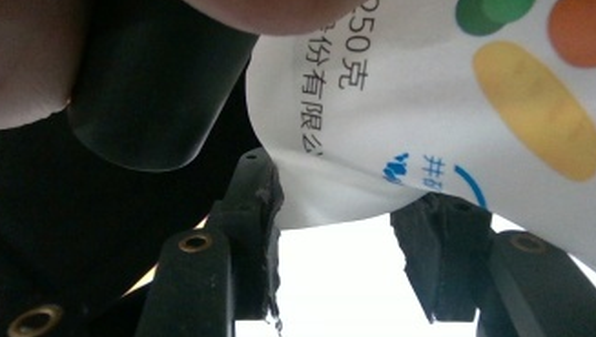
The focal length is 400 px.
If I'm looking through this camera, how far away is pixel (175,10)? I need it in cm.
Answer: About 7.8 cm
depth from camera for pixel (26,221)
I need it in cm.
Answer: About 85.4 cm
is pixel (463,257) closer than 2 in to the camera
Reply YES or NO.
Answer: NO
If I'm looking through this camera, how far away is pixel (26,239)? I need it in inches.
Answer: About 33.7 in
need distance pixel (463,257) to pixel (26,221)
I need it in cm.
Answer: About 99.1 cm
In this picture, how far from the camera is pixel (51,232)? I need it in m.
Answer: About 0.866 m
